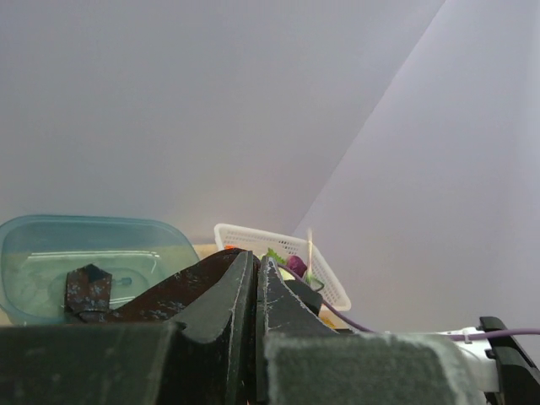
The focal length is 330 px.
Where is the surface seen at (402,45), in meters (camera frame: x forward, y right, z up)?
(0.883, 0.343, 0.431)

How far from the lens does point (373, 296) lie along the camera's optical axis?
0.954 metres

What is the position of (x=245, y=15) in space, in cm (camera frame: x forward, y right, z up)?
(59.4, -5.4, 34.5)

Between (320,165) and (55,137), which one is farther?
(320,165)

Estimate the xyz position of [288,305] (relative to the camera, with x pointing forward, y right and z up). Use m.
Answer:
(0.086, 0.003, -0.026)

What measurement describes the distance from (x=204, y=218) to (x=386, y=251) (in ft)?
1.697

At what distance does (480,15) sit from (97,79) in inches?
34.14

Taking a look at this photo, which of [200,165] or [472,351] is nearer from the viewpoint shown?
[472,351]

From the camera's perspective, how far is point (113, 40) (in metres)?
0.503

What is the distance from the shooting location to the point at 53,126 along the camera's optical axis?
53.2 cm

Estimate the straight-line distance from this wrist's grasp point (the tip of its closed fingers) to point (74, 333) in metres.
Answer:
0.117

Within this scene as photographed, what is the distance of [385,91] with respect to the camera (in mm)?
964

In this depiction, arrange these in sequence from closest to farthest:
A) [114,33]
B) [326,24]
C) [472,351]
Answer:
[472,351] < [114,33] < [326,24]

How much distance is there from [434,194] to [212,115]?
0.591m

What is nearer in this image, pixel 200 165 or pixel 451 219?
pixel 200 165

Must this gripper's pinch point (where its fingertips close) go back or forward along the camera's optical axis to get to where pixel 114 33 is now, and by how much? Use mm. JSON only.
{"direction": "forward", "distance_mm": 350}

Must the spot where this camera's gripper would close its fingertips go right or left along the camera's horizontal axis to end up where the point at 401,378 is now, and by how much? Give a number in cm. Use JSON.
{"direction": "right", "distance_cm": 2.0}

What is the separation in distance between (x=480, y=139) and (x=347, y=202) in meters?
0.398

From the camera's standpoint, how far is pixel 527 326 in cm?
70.0

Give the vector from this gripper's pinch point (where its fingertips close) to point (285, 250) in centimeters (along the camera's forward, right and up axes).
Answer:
(82.1, 3.8, -10.7)

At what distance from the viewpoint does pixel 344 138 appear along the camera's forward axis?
100.2 cm

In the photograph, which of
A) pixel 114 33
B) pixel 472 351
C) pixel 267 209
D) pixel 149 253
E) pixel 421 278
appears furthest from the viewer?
pixel 267 209

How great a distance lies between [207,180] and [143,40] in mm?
345

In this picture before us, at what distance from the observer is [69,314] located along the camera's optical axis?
55.4 cm

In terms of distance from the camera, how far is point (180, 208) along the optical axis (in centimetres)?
81.0

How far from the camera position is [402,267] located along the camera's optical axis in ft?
2.960

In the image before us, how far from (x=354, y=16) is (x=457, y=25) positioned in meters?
0.301
